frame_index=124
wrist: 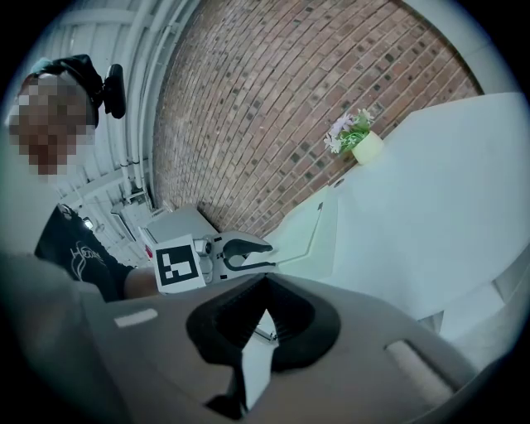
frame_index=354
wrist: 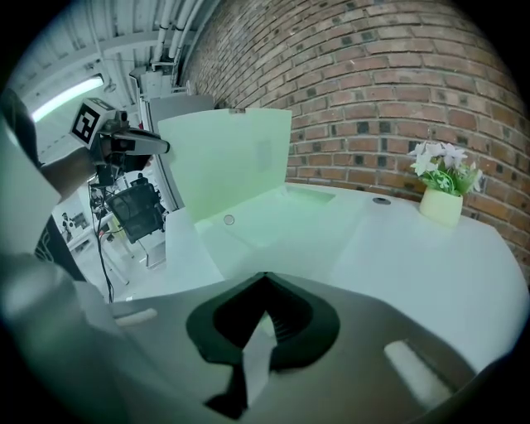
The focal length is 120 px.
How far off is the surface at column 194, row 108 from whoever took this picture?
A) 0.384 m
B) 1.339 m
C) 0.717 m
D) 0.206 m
C)
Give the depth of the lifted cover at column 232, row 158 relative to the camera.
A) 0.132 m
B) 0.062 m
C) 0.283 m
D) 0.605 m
C)
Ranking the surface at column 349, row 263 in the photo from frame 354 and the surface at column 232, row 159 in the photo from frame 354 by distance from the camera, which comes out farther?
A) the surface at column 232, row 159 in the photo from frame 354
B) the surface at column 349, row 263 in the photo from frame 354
A)
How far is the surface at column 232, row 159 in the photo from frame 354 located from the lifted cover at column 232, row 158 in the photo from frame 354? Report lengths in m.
0.002 m
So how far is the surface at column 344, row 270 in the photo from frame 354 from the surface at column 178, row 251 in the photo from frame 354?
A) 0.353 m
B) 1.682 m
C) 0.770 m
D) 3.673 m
A)
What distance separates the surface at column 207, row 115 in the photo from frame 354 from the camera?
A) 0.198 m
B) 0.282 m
A)
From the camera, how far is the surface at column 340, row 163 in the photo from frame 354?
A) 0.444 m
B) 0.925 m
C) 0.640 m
A)
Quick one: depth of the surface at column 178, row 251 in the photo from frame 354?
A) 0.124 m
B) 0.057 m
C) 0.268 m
C)
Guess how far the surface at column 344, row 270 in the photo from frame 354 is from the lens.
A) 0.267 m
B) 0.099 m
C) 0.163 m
C)
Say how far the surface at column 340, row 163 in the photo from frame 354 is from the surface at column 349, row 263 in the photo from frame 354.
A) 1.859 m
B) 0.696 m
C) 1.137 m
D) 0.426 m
D)
